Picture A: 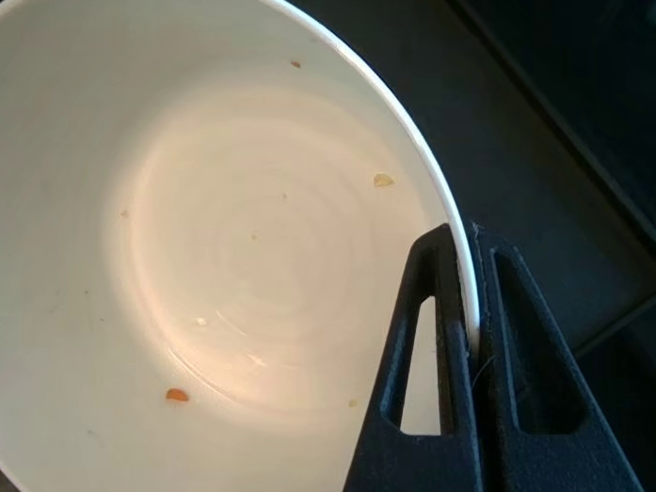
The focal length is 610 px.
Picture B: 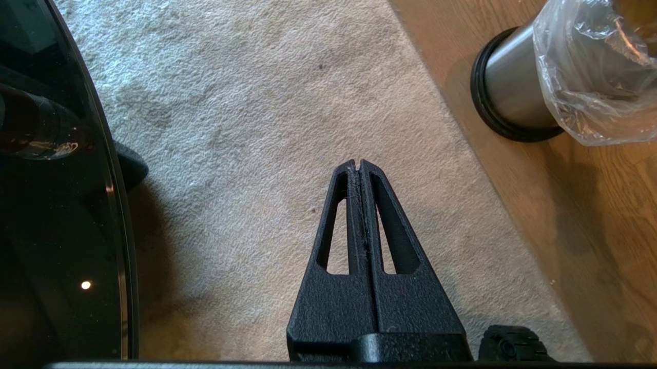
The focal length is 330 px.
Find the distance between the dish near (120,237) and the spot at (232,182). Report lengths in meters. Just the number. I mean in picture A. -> 0.035
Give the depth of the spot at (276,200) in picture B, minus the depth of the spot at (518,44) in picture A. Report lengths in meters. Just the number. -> 0.259
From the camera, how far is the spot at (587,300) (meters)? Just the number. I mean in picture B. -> 0.658
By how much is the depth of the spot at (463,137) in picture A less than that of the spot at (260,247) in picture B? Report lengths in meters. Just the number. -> 0.277
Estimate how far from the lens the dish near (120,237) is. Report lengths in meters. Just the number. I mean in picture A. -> 0.177
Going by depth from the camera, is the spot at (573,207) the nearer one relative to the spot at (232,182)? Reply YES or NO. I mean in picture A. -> NO
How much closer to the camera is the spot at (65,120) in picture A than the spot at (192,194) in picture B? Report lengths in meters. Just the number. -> 0.493
